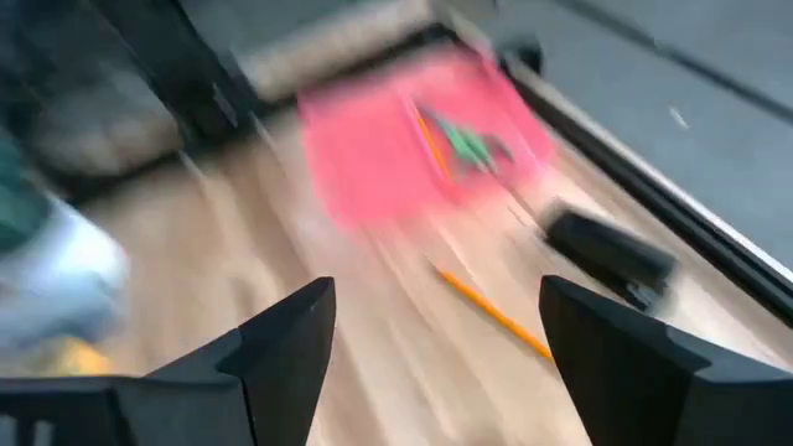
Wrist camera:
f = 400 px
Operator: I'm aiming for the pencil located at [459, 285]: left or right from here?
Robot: The pencil located at [459, 285]? right.
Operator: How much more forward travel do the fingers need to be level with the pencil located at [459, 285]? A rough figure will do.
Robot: Still 243 mm.
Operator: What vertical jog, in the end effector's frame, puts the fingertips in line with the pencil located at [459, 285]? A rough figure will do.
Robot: It's 135 mm down in the gripper's frame.
